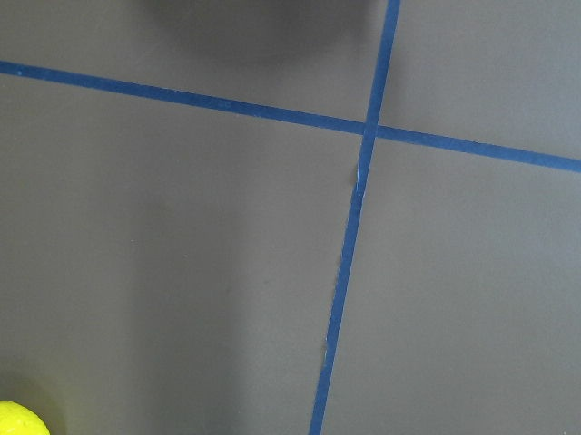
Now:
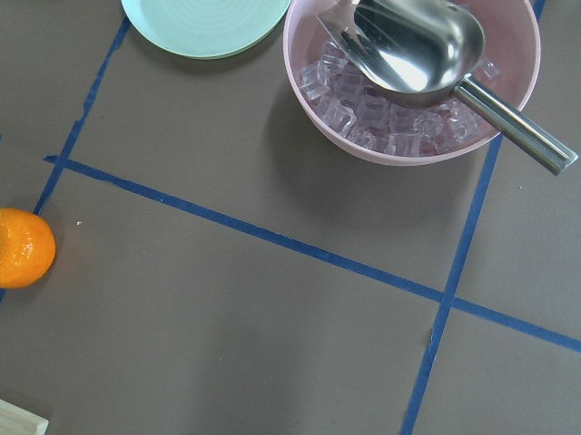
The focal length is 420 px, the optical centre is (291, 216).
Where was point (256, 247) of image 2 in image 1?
[145, 110]
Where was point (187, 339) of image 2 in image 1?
[91, 226]
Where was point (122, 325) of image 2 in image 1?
[14, 225]
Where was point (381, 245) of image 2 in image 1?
[289, 80]
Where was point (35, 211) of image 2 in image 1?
out of view
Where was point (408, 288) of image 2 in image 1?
[326, 125]
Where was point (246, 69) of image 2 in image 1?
out of view
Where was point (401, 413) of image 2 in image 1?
[336, 258]
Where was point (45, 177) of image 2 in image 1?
out of view
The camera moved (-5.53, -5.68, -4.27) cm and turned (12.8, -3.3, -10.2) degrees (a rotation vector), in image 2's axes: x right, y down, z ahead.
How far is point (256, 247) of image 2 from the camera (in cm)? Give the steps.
Match in image 1: (145, 110)
Lens distortion: small
Corrected for the turn = (145, 110) rotated by (-12.8, 3.3, 10.2) degrees = (188, 186)
Disparity in x = 188 - 256 = -68 px
Pixels from centre = 188 - 291 = -103 px
Depth = (focal length × move right - pixels from centre × move ahead) / disparity = (420 × (-5.53) - (-103) × (-4.27)) / (-68) = (-2322.6 - 439.81) / (-68) = -2762.41 / (-68) = 40.6 cm
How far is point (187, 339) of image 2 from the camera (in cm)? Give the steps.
Match in image 1: (91, 226)
Lens distortion: small
Corrected for the turn = (91, 226) rotated by (-12.8, 3.3, 10.2) degrees = (109, 286)
Disparity in x = 109 - 187 = -78 px
Pixels from centre = 109 - 291 = -182 px
Depth = (focal length × move right - pixels from centre × move ahead) / disparity = (420 × (-5.53) - (-182) × (-4.27)) / (-78) = (-2322.6 - 777.14) / (-78) = -3099.74 / (-78) = 39.7 cm
